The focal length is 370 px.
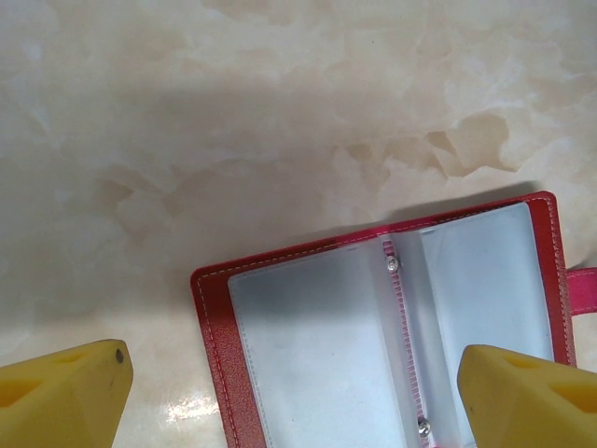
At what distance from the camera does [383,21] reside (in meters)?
0.151

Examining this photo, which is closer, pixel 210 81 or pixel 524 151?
pixel 210 81

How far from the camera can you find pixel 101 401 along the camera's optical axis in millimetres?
81

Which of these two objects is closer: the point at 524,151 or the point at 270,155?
the point at 270,155

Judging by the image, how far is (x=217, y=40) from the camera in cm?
14.0

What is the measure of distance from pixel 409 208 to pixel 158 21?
0.123 meters

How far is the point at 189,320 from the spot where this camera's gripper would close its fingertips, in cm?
6.2

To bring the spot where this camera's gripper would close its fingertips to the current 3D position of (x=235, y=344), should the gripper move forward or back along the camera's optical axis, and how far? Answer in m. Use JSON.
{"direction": "forward", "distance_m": 0.050}

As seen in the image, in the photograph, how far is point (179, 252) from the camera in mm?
140

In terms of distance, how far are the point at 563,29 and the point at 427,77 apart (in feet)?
0.238

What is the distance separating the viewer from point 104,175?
13.4 cm

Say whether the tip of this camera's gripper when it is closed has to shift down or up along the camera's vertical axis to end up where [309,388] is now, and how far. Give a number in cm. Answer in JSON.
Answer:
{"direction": "down", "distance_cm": 3.2}

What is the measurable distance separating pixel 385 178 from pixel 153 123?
94 millimetres

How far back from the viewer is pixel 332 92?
0.148 meters

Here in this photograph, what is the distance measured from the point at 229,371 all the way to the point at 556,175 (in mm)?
170

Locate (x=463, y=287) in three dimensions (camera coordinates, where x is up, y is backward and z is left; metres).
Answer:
(-0.026, -0.156, -0.073)

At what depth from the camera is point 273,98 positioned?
0.474 feet

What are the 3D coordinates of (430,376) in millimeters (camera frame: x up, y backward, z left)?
(-64, -156, -59)

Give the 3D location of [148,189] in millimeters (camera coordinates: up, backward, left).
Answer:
(14, -137, 54)

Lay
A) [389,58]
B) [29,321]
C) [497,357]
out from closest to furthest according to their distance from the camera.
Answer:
[497,357]
[29,321]
[389,58]

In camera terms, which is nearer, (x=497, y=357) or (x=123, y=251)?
(x=497, y=357)

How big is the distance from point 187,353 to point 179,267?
0.034 metres

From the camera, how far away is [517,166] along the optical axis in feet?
0.540

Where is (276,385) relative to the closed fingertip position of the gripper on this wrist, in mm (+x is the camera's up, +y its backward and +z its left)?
(-30, -54, 7)

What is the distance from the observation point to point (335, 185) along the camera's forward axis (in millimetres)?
150

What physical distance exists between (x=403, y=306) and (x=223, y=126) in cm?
10.5

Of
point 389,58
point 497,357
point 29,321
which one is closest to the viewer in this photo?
point 497,357
